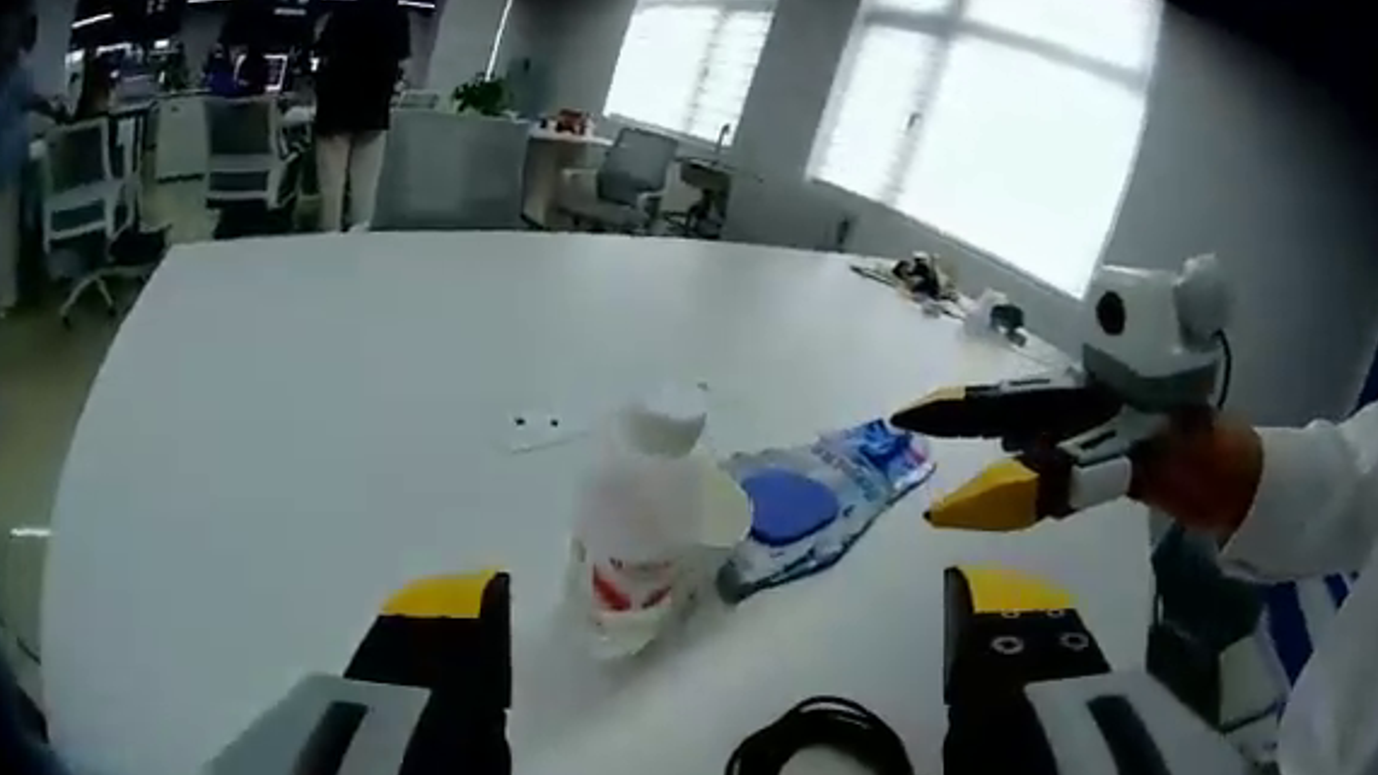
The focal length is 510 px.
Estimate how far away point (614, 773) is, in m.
0.192
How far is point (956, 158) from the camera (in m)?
2.293
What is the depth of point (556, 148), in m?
3.223
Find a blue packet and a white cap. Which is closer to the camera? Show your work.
Blue packet: pixel (821, 491), depth: about 46.0 cm
White cap: pixel (667, 423), depth: about 20.0 cm
Compare the depths: 20.0 < 46.0
Closer: white cap
